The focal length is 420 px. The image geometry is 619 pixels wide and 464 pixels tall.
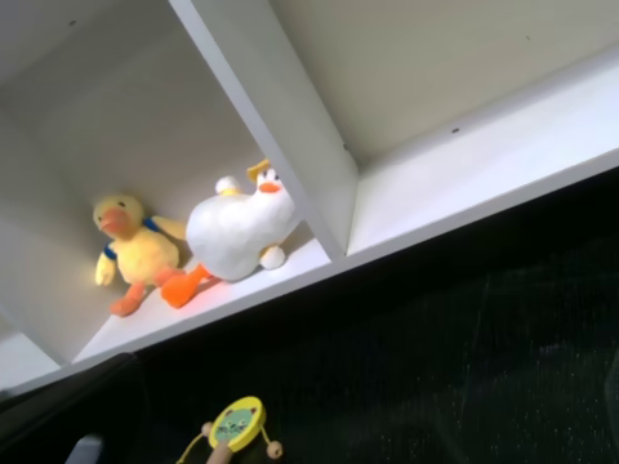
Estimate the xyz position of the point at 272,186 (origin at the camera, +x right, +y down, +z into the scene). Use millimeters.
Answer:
(-29, -38, 352)

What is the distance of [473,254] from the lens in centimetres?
38.6

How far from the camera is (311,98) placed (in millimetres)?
417

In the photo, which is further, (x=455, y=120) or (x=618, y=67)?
(x=455, y=120)

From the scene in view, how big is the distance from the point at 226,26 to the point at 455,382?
0.953 ft

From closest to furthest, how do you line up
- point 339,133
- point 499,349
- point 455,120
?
point 499,349, point 455,120, point 339,133

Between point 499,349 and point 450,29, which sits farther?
point 450,29

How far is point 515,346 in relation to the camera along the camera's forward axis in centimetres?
28.0

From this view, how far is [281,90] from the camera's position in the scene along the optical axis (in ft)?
1.12

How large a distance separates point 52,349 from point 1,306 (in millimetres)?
62

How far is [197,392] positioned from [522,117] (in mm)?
415

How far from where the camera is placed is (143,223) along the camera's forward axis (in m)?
0.51

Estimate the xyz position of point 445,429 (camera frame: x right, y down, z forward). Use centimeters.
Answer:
(8.6, 12.5, 25.8)

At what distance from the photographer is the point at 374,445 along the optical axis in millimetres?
278

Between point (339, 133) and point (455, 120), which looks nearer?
point (455, 120)

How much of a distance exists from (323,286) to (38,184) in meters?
0.34

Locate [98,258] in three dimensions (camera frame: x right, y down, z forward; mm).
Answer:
(-251, 32, 527)

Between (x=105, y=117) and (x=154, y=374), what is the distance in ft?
1.00

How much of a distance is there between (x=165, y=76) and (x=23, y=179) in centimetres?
19.2

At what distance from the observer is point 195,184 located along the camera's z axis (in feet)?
1.66

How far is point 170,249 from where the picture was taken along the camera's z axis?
51.0cm

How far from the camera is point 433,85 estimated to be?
17.34 inches

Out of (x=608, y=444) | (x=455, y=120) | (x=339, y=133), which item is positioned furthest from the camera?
(x=339, y=133)
